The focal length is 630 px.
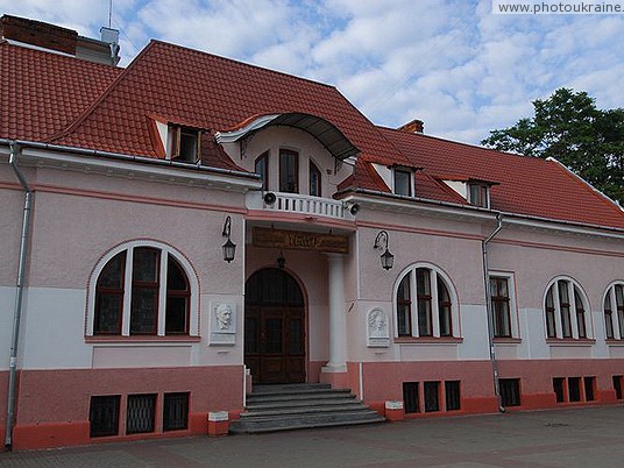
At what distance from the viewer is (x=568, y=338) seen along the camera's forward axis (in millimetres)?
19657

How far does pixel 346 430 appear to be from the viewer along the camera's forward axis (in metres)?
13.7

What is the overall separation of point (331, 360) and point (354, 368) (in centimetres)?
81

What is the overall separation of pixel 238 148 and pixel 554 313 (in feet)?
37.2

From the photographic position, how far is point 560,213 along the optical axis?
21235 millimetres

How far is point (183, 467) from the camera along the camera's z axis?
9.64m

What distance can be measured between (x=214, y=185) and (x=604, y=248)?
1410 centimetres

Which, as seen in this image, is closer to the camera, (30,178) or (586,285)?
(30,178)

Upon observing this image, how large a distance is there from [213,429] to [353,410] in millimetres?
3467

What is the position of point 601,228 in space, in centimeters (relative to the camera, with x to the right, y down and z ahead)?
(952, -17, 2058)

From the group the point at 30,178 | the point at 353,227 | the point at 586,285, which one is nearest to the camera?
the point at 30,178

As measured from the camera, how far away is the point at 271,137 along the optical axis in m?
15.7

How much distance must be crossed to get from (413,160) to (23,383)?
1339 cm

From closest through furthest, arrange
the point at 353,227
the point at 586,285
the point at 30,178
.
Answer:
the point at 30,178 → the point at 353,227 → the point at 586,285

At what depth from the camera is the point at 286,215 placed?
48.0 feet

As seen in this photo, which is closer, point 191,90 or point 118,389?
point 118,389

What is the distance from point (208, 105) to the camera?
1647 centimetres

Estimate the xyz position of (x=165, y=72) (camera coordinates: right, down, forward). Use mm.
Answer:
(-3894, -4297, 16672)

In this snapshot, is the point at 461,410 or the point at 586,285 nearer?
the point at 461,410

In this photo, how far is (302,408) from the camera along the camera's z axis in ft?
46.3

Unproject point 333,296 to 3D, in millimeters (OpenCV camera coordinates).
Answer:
(553, 1599, 16063)

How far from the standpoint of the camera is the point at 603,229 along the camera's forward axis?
20.7m

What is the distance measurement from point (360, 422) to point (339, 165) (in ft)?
21.5
